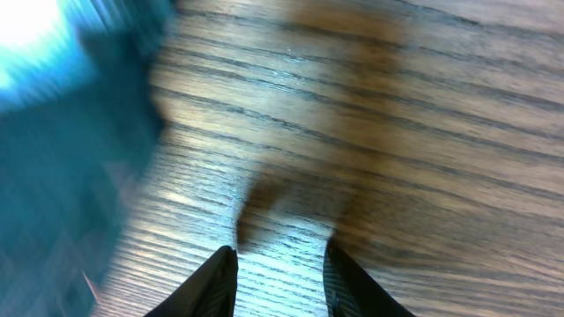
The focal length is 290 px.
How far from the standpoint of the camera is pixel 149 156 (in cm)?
9.3

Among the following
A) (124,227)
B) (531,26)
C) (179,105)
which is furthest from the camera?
(124,227)

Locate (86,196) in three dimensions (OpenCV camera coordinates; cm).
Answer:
(-6.6, 1.3, 9.7)

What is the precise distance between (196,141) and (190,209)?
0.083 ft

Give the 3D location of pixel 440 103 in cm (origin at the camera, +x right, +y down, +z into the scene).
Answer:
(4.1, -1.4, 7.3)

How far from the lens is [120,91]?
83 millimetres

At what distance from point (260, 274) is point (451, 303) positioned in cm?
6.5

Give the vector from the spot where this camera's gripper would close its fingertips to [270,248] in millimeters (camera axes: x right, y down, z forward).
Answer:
(-3, -3, 4)

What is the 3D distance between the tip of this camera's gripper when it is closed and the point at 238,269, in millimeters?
20

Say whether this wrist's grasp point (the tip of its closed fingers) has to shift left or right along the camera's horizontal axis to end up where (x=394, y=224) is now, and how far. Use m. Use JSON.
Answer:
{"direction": "right", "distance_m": 0.035}

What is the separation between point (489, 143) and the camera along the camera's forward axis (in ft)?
0.243

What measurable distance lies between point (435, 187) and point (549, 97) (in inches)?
1.32

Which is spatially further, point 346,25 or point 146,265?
point 146,265

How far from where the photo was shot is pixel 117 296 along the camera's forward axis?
123 millimetres

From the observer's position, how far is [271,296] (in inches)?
4.22

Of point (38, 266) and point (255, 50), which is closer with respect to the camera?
point (255, 50)

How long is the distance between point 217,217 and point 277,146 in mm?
34

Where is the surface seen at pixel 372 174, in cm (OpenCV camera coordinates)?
(2.7, 0.5, 8.3)

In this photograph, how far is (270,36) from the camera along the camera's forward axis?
7.4cm

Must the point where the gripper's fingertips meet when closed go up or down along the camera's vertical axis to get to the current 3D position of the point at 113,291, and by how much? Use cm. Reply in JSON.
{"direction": "down", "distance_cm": 2.3}

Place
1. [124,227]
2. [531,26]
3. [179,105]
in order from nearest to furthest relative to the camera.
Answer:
[531,26]
[179,105]
[124,227]

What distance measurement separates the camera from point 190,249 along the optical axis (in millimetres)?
105

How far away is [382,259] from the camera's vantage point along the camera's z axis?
93 mm

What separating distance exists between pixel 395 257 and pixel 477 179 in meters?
0.034

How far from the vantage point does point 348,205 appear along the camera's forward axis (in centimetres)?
8.8

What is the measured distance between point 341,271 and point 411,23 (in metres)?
0.064

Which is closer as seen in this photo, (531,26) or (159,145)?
(531,26)
